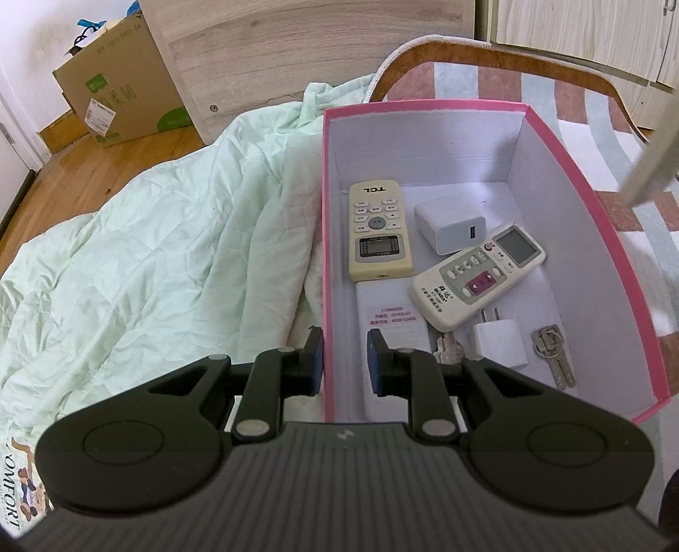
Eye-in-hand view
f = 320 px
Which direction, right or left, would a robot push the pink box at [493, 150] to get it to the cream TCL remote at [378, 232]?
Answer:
left
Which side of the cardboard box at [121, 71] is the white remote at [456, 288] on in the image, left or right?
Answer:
right
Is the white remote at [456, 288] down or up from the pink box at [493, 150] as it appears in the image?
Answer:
down
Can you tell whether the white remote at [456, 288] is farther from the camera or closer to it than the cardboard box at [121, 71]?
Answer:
closer
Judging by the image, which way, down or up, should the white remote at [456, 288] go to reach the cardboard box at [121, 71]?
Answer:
up
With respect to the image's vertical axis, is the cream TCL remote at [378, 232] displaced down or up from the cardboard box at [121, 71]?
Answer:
down
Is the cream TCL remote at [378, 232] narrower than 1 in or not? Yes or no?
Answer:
no
